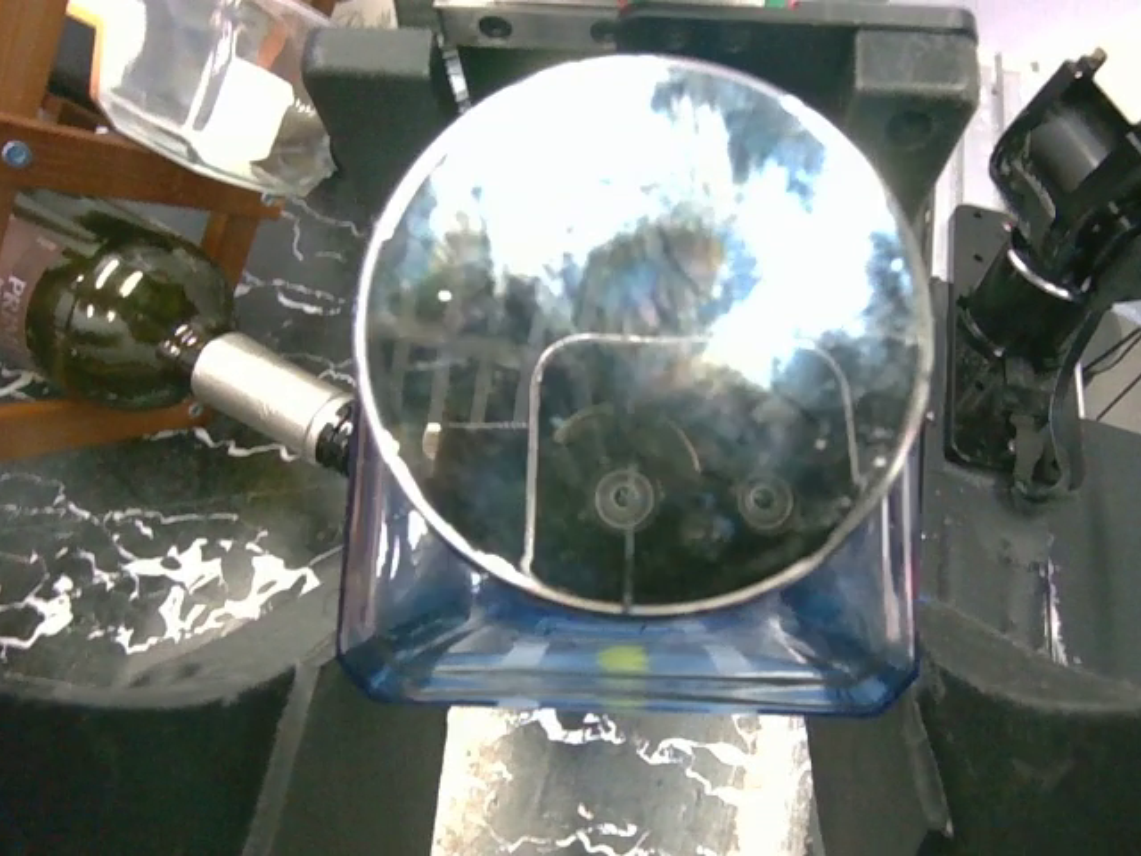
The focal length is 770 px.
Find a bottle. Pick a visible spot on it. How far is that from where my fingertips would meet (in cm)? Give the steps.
Where the fingertips would meet: at (629, 527), depth ≈ 14.9 cm
Bottle: at (107, 312), depth ≈ 27.5 cm
Forward = object depth − fingertip depth = 27.5 − 14.9 = 12.6 cm
Right of the fingertips ≈ -19.0 cm
Down from the fingertips ≈ -6.2 cm
Straight-line distance = √(forward² + right² + down²) = √(12.6² + (-19.0)² + (-6.2)²) = 23.6 cm
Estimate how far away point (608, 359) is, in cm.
7.5
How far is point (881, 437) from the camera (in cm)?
7.3
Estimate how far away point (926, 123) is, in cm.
12.9
